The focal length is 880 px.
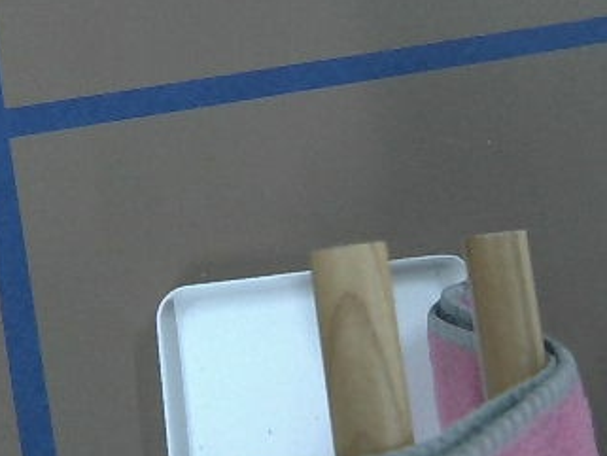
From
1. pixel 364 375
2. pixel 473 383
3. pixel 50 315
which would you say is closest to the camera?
pixel 364 375

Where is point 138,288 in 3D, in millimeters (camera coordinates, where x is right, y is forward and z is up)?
(-54, 290, -20)

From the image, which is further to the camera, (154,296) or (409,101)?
(409,101)

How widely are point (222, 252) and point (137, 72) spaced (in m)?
0.07

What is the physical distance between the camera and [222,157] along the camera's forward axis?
29.9 cm

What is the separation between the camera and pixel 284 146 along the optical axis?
30.3cm

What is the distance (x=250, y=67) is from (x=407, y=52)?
57 millimetres

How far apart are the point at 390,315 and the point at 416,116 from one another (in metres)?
0.16

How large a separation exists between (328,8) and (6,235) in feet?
0.44

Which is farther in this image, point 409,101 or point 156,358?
point 409,101

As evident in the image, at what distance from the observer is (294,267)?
0.30m

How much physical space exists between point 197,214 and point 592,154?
0.476 ft

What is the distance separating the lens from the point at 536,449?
0.17 meters

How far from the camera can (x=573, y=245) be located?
1.035ft

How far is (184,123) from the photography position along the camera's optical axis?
0.30 metres

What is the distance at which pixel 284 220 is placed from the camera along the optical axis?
300mm

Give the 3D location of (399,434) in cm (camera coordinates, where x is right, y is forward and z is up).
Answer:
(1.7, 16.4, -3.7)

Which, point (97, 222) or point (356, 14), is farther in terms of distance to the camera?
point (356, 14)

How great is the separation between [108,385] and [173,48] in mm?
114

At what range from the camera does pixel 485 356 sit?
0.19 meters

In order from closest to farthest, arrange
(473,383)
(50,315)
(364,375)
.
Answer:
(364,375) → (473,383) → (50,315)

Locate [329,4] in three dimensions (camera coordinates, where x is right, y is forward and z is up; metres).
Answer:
(0.010, 0.310, 0.080)

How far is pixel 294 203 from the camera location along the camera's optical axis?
301 mm
